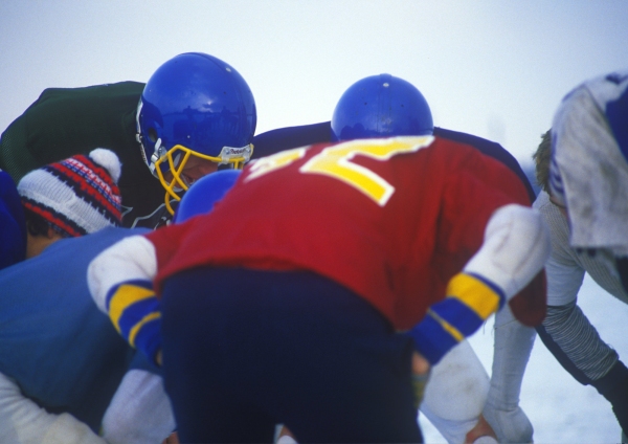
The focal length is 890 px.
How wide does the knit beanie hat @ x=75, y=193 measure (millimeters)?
About 208 millimeters.

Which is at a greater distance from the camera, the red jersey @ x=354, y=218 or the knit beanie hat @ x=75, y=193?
The knit beanie hat.

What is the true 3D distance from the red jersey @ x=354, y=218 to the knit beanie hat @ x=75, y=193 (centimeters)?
About 87 centimeters.

